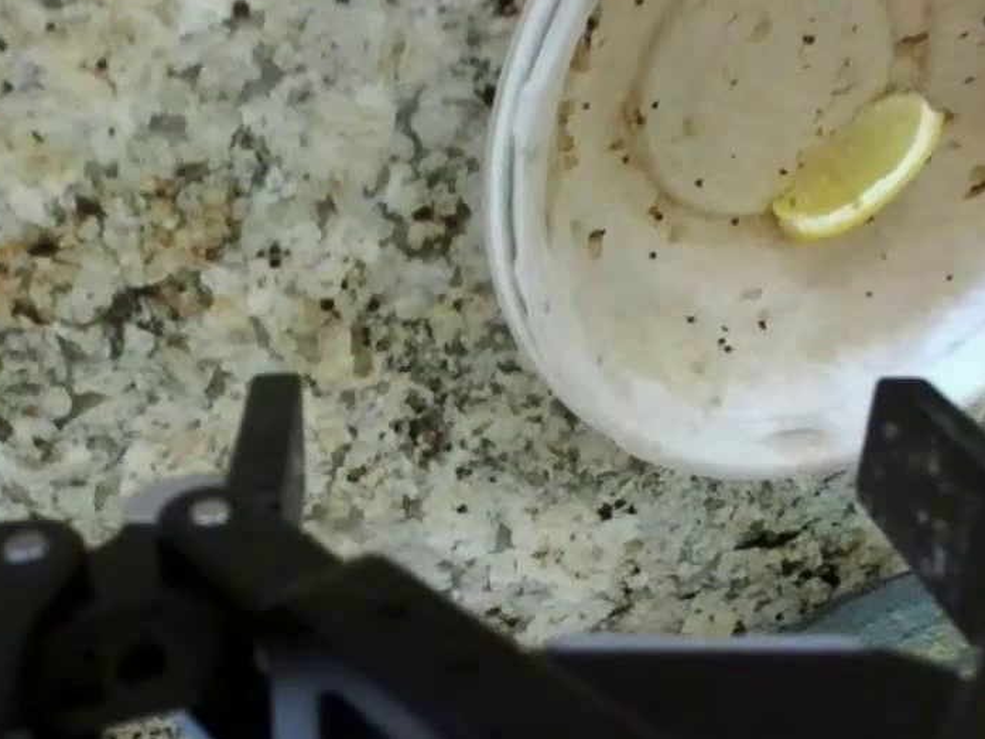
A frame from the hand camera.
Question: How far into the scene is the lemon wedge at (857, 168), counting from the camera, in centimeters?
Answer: I'd say 32.3 centimeters.

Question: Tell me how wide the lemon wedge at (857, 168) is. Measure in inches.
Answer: Around 1.1 inches, I'd say.

